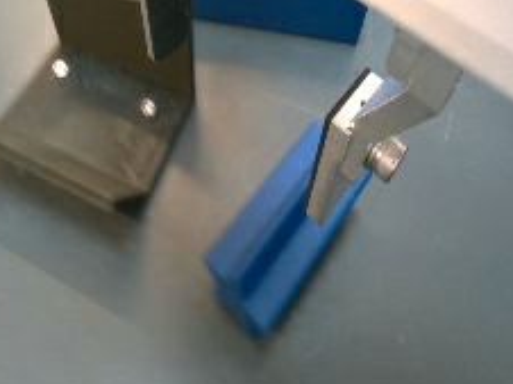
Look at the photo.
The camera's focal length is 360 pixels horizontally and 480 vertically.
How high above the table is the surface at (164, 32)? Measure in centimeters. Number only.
9.0
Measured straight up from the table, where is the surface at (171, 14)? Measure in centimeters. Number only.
9.5
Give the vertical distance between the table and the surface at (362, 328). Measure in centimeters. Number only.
0.0
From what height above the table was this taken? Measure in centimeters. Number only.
19.5
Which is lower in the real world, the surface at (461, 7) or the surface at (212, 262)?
surface at (212, 262)
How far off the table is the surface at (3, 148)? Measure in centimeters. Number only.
3.6
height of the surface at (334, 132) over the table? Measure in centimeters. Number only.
11.1
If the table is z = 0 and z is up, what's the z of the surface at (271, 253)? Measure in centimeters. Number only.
3.3
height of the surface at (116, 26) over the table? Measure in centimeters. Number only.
3.7
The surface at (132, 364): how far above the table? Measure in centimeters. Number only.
0.0
